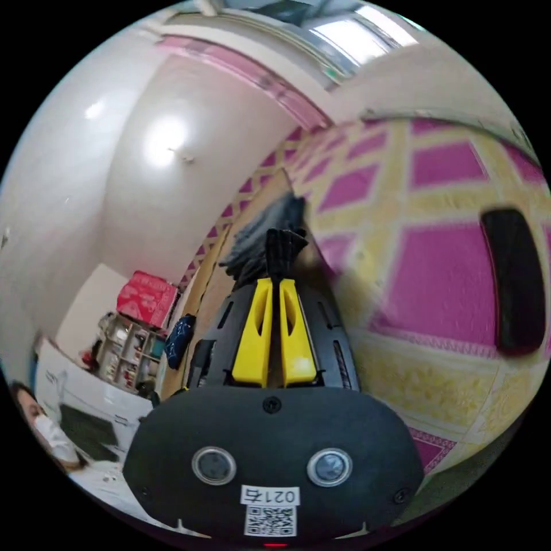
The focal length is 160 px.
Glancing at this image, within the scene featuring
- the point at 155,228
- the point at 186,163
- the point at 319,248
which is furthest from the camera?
the point at 155,228

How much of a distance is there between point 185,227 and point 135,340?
2398 millimetres

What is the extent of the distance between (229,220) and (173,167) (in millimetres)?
1090

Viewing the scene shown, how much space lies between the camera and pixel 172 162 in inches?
58.88

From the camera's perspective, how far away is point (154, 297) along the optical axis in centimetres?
269.3

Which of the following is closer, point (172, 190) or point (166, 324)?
point (172, 190)

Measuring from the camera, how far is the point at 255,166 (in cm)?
166.5

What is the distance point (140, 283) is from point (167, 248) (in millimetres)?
1066

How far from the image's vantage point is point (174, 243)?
2.410 m

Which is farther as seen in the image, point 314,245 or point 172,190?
point 172,190

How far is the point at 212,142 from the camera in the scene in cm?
140.4

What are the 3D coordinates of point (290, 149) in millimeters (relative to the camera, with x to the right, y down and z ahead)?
(159, -1501, 1523)

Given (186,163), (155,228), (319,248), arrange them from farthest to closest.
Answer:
1. (155,228)
2. (186,163)
3. (319,248)

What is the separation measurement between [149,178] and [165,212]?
1.911 ft

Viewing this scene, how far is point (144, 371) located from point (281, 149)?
4.097 m

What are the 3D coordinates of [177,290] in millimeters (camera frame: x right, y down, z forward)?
(-2104, 228, 3062)

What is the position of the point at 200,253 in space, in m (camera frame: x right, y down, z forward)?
(-1.319, -0.452, 2.597)

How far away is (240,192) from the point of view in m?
1.887

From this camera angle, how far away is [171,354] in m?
0.916

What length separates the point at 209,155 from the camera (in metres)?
1.518

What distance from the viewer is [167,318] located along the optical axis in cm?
269.7

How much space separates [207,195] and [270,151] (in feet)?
3.240
